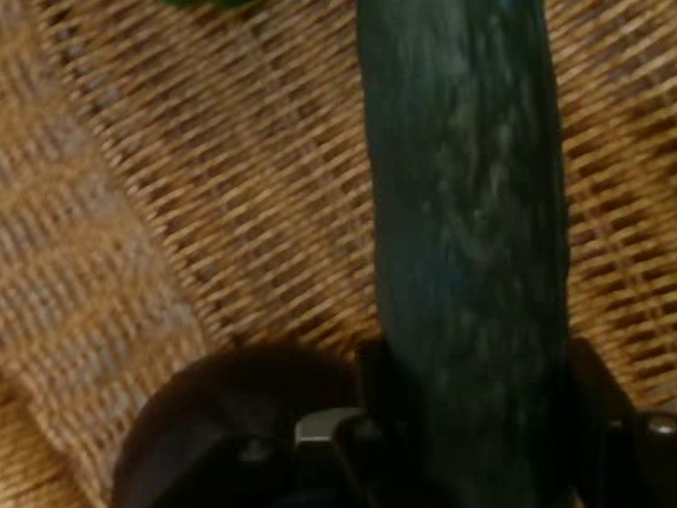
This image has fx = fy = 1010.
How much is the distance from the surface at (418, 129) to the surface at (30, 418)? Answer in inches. 7.3
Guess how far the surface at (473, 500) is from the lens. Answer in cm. 16.0
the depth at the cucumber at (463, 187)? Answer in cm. 15.4
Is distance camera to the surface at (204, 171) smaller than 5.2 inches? No
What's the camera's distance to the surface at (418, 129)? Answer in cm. 15.5
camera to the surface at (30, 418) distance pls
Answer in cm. 29.5
